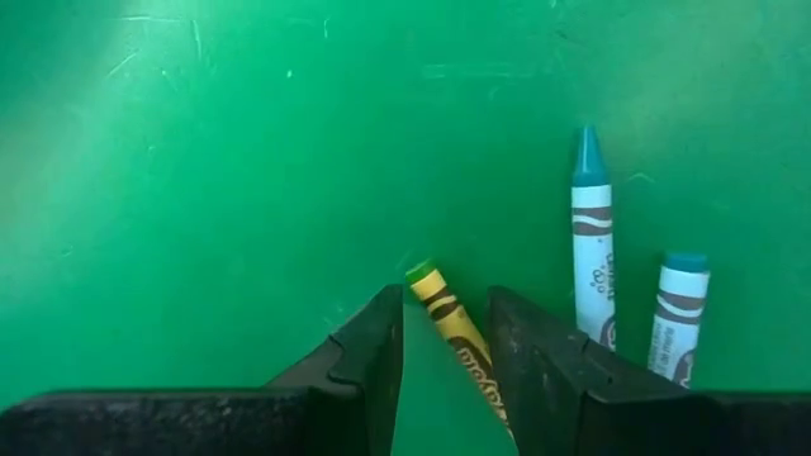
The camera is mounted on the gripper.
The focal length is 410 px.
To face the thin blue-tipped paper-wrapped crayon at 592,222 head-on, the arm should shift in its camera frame up.
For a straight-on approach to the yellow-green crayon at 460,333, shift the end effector 0.3 cm right and 0.6 cm down.
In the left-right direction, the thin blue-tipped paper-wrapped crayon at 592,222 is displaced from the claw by 3.2 cm right.
